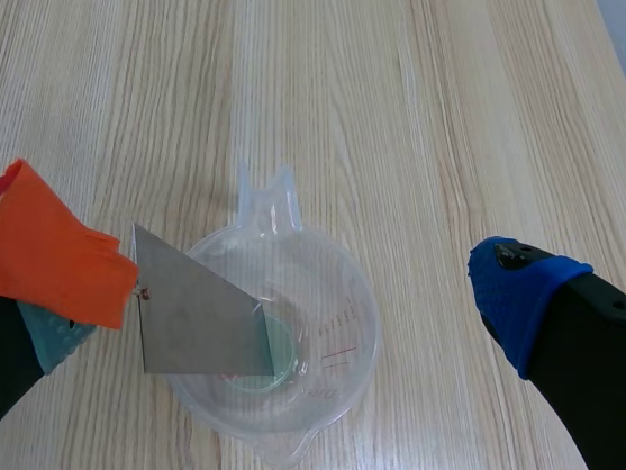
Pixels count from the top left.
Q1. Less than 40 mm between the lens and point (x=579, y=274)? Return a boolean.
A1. false

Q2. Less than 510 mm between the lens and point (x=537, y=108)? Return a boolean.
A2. true

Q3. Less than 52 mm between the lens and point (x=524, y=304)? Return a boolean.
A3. false

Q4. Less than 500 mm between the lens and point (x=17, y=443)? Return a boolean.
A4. true

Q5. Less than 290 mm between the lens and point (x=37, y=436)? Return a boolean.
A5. true

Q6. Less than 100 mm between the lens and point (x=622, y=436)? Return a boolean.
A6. true

